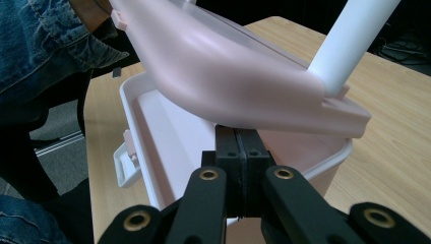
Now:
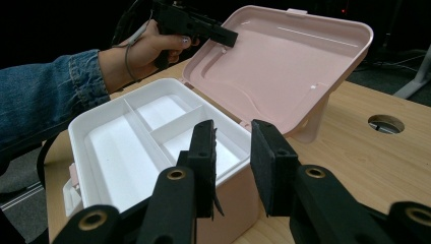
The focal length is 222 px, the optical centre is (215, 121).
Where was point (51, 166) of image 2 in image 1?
[91, 125]
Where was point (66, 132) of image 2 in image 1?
[106, 92]
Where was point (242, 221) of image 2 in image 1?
hidden
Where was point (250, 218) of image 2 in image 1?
hidden
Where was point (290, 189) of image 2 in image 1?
on the gripper
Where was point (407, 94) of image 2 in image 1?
out of view
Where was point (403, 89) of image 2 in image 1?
out of view
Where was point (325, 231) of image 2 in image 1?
on the gripper
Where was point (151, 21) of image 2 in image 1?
out of view
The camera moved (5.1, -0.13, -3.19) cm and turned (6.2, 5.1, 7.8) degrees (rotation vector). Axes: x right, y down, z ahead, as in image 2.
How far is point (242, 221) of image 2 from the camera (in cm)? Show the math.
In image 1: hidden, so can't triangulate
Depth ≈ 24.9 cm
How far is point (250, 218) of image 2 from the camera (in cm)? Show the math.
In image 1: hidden, so can't triangulate
Depth ≈ 25.8 cm
